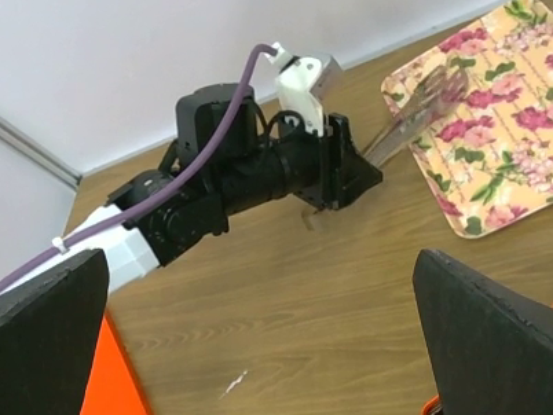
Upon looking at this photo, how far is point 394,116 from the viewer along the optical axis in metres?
0.71

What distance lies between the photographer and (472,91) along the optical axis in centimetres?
67.3

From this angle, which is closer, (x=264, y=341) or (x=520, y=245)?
(x=520, y=245)

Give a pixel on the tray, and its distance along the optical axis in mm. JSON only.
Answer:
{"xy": [541, 98], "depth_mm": 615}

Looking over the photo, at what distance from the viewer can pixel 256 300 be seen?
0.69 meters

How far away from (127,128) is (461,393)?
99.1 centimetres

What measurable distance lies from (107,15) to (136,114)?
214 millimetres

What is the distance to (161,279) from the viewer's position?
2.672ft

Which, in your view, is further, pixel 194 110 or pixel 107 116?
pixel 107 116

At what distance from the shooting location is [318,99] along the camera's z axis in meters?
0.52

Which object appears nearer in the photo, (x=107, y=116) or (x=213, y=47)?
(x=213, y=47)

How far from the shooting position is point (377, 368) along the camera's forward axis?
1.815ft

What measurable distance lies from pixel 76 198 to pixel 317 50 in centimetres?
58.6

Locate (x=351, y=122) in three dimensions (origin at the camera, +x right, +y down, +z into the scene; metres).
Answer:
(0.104, -0.117, 0.766)

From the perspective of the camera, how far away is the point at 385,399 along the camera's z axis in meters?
0.53

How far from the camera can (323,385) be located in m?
0.58

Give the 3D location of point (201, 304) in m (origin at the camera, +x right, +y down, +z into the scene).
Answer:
(-0.105, 0.135, 0.740)

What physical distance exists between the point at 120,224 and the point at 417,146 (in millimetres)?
391
